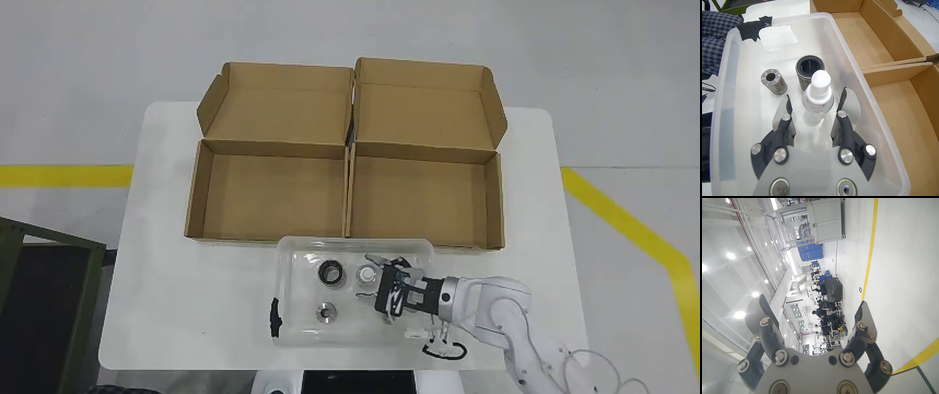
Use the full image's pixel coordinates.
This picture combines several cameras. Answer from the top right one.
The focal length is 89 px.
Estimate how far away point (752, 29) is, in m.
0.158
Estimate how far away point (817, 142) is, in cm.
17.8
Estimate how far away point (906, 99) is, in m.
0.209
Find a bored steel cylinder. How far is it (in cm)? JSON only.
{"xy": [774, 82], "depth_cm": 16.6}
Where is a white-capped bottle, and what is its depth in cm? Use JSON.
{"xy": [818, 100], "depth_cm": 9.0}
